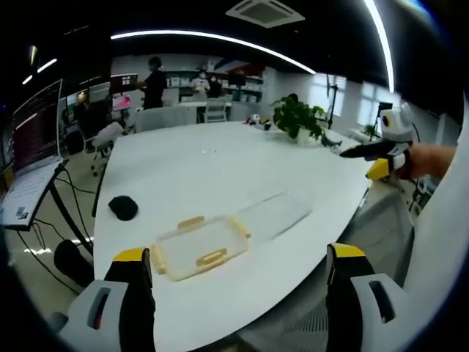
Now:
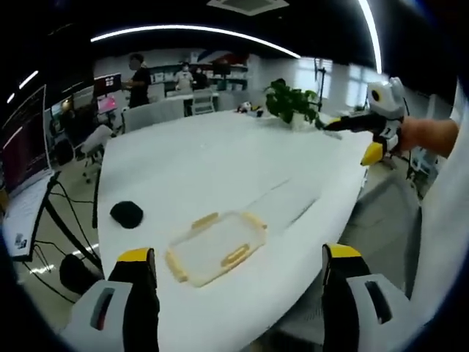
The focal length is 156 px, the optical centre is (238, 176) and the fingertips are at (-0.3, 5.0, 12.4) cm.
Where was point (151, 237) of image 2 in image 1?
[142, 230]
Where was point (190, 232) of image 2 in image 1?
[177, 231]
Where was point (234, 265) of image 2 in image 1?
[212, 267]
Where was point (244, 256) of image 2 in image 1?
[222, 259]
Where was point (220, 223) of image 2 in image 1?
[207, 226]
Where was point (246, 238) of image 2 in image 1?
[227, 244]
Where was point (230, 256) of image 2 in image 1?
[205, 257]
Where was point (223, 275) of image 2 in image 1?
[200, 274]
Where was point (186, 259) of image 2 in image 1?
[170, 254]
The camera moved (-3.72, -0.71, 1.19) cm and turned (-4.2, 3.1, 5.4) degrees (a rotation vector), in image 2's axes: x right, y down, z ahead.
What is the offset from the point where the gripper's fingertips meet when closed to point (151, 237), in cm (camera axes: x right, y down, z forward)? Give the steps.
Same point in image 1: (142, 230)
Lens distortion: too large to triangulate
Depth by eye ≈ 27.5 cm
Right of the camera ≈ -18.5 cm
Down from the camera ≈ 12.8 cm
Offset = (right, down, depth) − fingertips = (-18.5, 12.8, 27.5) − (-0.3, 5.0, 12.4) = (-18.2, 7.8, 15.1) cm
If I closed now, would that point be between the fingertips? no
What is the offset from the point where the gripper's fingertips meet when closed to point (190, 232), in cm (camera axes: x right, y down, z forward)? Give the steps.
Same point in image 1: (177, 231)
Lens distortion: too large to triangulate
Depth by eye ≈ 29.7 cm
Right of the camera ≈ -10.0 cm
Down from the camera ≈ 11.6 cm
Offset = (right, down, depth) − fingertips = (-10.0, 11.6, 29.7) − (-0.3, 5.0, 12.4) = (-9.7, 6.6, 17.3) cm
If I closed now, would that point be between the fingertips? no
